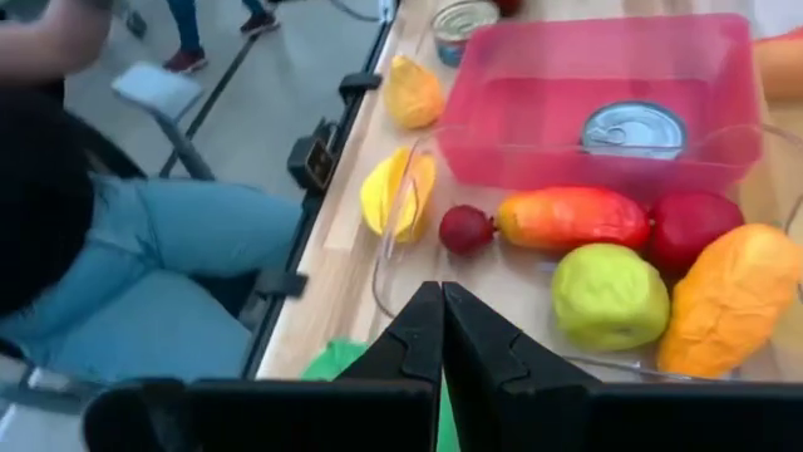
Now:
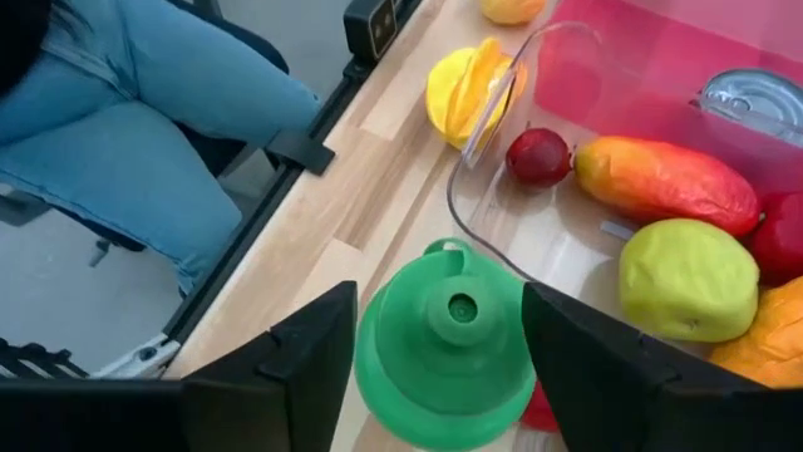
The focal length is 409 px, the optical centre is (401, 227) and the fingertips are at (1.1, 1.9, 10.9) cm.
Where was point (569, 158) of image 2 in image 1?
[491, 222]
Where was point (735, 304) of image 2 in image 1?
[639, 306]
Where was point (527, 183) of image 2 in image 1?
[464, 252]
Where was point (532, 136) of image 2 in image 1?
[451, 214]
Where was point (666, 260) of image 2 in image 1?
[576, 285]
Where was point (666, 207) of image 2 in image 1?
[573, 239]
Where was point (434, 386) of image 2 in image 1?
out of view
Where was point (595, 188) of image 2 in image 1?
[516, 240]
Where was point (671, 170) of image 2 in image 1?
[566, 208]
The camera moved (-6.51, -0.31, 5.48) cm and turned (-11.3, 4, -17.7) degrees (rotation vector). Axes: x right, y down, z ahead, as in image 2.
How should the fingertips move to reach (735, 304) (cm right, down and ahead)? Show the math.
Same point in image 1: (639, 306)
Lens distortion: small
Corrected for the turn = (639, 306) rotated by (11.3, -4, 17.7) degrees = (575, 284)
Disparity in x = 575 − 735 = -160 px
Pixels from centre = 575 − 401 = 174 px
Depth = (focal length × move right − pixels from centre × move ahead) / disparity = (409 × (-6.51) − 174 × 5.48) / (-160) = (-2662.59 − 953.52) / (-160) = -3616.11 / (-160) = 22.6 cm
Right of the camera ≈ 18.8 cm
Down from the camera ≈ 4.3 cm
From the fingertips = (right, down, depth) − fingertips = (18.8, 4.3, 22.6) − (1.1, 1.9, 10.9) = (17.7, 2.4, 11.7) cm
Between the fingers? no
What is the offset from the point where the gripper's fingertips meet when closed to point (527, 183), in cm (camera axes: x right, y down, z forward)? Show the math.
Same point in image 1: (464, 252)
Lens distortion: small
Corrected for the turn = (464, 252) rotated by (11.3, -4, 17.7) degrees = (437, 186)
Disparity in x = 437 − 527 = -90 px
Pixels from centre = 437 − 401 = 36 px
Depth = (focal length × move right − pixels from centre × move ahead) / disparity = (409 × (-6.51) − 36 × 5.48) / (-90) = (-2662.59 − 197.28) / (-90) = -2859.87 / (-90) = 31.8 cm
Right of the camera = (x − centre x) × depth / focal length = (527 − 401) × 31.8 / 409 = 9.8 cm
Down from the camera = (y − centre y) × depth / focal length = (183 − 227) × 31.8 / 409 = -3.4 cm
From the fingertips = (right, down, depth) − fingertips = (9.8, -3.4, 31.8) − (1.1, 1.9, 10.9) = (8.7, -5.3, 20.9) cm
Between the fingers? no
